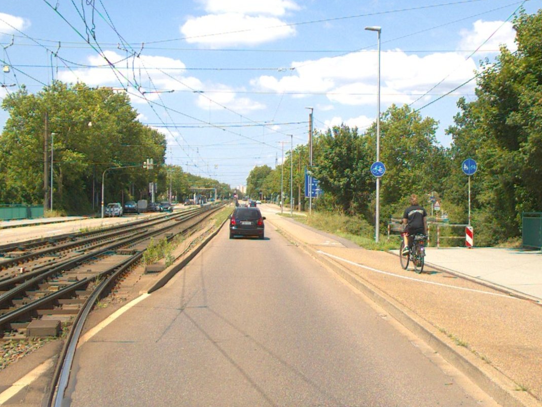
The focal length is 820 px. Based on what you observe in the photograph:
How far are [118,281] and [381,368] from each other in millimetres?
10352

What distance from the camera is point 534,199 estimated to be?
3286cm

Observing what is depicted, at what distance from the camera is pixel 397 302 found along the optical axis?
12217 millimetres

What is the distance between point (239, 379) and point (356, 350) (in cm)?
211

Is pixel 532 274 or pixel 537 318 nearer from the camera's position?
pixel 537 318

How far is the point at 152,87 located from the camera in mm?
30381

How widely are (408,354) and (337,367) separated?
1027 mm

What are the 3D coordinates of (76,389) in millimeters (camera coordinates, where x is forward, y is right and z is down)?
(6663, -1572, 1436)

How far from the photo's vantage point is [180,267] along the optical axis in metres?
21.2

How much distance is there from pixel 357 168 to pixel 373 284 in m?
34.9

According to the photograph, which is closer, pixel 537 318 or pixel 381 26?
pixel 537 318

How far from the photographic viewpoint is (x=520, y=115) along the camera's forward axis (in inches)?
983

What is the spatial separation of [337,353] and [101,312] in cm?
407

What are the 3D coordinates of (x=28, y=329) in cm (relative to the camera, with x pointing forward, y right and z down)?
(1021, -301, 149)

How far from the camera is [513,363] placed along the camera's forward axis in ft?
24.4

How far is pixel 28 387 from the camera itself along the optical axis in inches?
260

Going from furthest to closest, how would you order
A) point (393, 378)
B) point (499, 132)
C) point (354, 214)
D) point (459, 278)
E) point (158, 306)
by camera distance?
point (354, 214) → point (499, 132) → point (459, 278) → point (158, 306) → point (393, 378)

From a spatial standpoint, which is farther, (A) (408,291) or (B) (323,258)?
(B) (323,258)

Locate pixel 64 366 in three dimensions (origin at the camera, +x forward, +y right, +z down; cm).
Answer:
(770, -193, 145)

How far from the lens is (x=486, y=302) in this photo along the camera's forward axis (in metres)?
12.9

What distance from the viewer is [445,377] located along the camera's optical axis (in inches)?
296

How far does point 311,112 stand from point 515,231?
30778mm

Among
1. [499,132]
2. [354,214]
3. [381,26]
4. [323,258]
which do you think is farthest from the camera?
[354,214]
